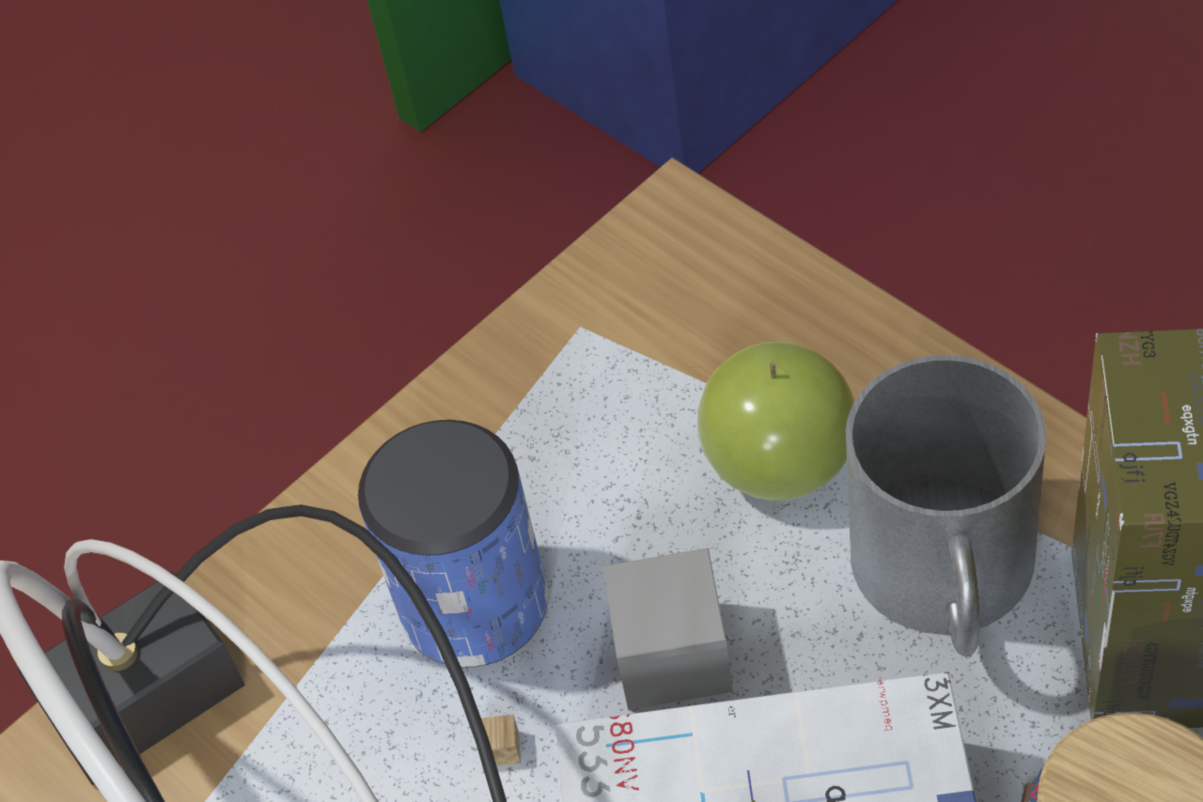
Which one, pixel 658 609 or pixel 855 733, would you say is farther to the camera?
pixel 658 609

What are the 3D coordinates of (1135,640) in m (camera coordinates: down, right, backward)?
(0.103, 0.228, -0.931)

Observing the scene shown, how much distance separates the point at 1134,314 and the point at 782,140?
40.1cm

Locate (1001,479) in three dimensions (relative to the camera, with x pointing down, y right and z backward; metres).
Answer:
(0.038, 0.194, -1.059)

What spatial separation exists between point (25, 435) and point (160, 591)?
110.6 cm

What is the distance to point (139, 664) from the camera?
3.361ft

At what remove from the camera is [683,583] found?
1010 millimetres

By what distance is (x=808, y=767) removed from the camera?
0.932 m

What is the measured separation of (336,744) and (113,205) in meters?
1.577

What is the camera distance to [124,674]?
1.022m

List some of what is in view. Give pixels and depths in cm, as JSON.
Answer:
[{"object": "block", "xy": [503, 738], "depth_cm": 101.0}, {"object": "mug", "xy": [945, 463], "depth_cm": 107.1}]

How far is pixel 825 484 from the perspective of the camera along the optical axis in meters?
1.066

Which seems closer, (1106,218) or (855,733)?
(855,733)

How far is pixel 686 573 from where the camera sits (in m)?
1.013

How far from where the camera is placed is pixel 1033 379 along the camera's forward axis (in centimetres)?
197.9

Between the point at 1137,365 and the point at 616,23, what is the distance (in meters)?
1.219

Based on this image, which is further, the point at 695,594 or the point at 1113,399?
the point at 695,594

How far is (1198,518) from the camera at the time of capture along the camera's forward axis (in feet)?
2.809
